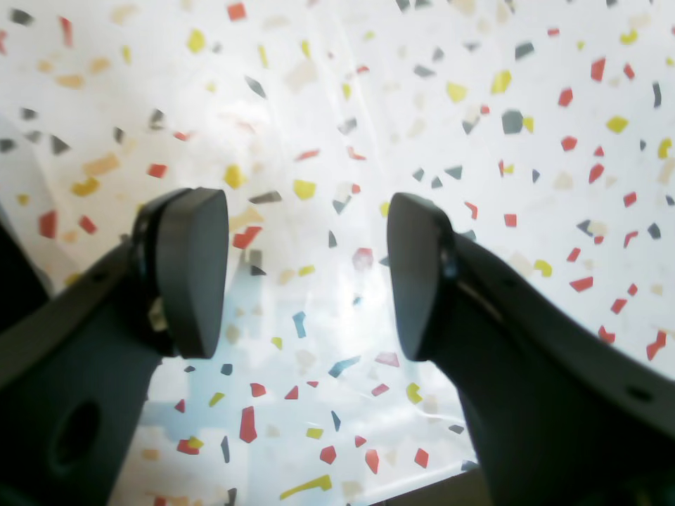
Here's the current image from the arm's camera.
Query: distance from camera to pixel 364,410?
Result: roughly 22.1 cm
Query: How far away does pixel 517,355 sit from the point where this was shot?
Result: roughly 6.8 cm
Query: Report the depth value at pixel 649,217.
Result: roughly 24.2 cm
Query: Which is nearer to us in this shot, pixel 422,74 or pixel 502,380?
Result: pixel 502,380
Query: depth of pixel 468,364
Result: roughly 8.2 cm
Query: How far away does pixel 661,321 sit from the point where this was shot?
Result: roughly 24.9 cm
